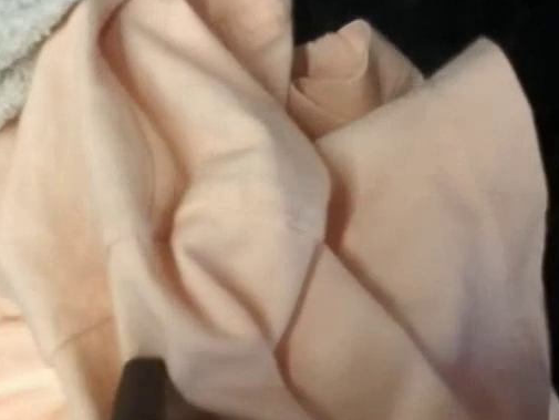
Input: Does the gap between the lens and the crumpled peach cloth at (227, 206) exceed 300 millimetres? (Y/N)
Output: N
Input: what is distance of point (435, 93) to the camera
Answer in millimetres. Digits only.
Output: 190
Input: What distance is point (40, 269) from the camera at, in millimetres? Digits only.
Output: 170
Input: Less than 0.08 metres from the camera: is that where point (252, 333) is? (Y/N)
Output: N
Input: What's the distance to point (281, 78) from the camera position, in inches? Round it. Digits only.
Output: 8
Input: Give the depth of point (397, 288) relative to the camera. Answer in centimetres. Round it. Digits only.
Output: 17
